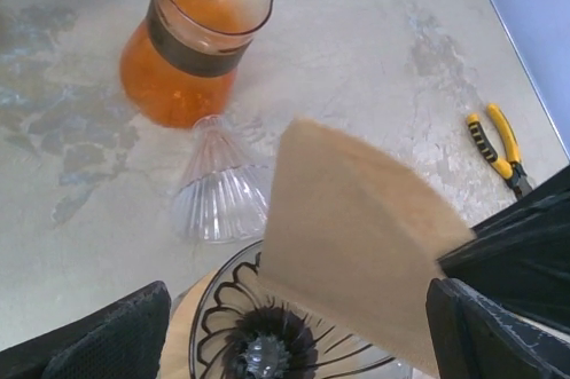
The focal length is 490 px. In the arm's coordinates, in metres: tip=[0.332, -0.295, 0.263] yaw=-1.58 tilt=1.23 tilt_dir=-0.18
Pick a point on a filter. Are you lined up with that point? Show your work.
Filter: at (356, 236)
Spot straight below the gripper: (215, 321)
Error right in the picture: about 0.030 m
Error up in the picture: about 0.025 m
Picture right, in the arm's axes = (cos(yaw), sin(yaw)) = (cos(-1.58), sin(-1.58)) = (-0.009, -1.000)
Picture up, in the arm's axes = (-sin(yaw), cos(yaw)) = (1.000, -0.009)
Move = error right * picture right + error up * picture up = 0.030 * (-0.009, -1.000) + 0.025 * (1.000, -0.009) = (0.025, -0.030) m
Target = tip + move = (0.332, -0.295) + (0.025, -0.030) = (0.357, -0.325) m
Distance to move = sqrt(0.025^2 + (-0.030)^2) = 0.039 m
Lined up (within 0.02 m)? 0.039 >= 0.02, so no
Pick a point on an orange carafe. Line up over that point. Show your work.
Orange carafe: at (195, 37)
Spot straight below the gripper: (215, 321)
Error right in the picture: about -0.023 m
Error up in the picture: about 0.173 m
Picture right, in the arm's axes = (cos(yaw), sin(yaw)) = (cos(-1.58), sin(-1.58)) = (-0.009, -1.000)
Picture up, in the arm's axes = (-sin(yaw), cos(yaw)) = (1.000, -0.009)
Move = error right * picture right + error up * picture up = -0.023 * (-0.009, -1.000) + 0.173 * (1.000, -0.009) = (0.173, 0.021) m
Target = tip + move = (0.332, -0.295) + (0.173, 0.021) = (0.505, -0.274) m
Distance to move = sqrt(0.173^2 + 0.021^2) = 0.174 m
Lined up already (within 0.02 m)? 0.174 >= 0.02, so no
